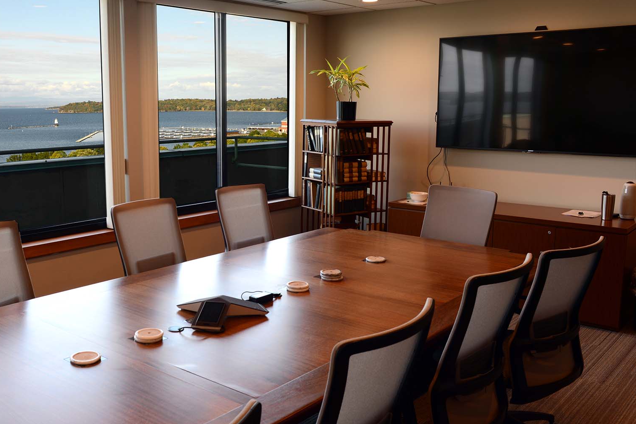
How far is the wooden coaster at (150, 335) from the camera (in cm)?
230.7
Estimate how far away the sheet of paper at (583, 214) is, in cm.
512.3
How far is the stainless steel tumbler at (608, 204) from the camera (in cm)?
480.5
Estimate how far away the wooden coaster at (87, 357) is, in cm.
212.7
